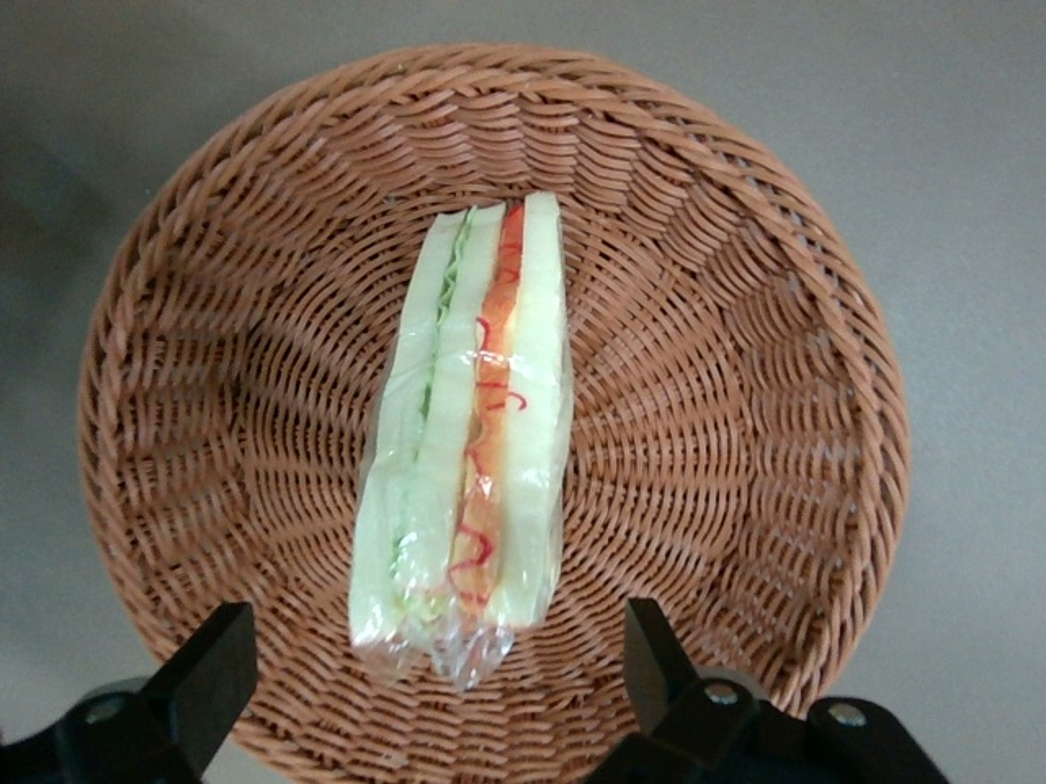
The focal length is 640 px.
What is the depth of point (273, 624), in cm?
27.4
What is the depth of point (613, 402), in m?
0.252
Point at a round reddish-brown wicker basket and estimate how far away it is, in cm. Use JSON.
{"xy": [752, 410], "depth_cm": 25.2}
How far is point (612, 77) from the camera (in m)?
0.192
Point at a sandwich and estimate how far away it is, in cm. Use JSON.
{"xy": [469, 438], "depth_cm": 17.1}
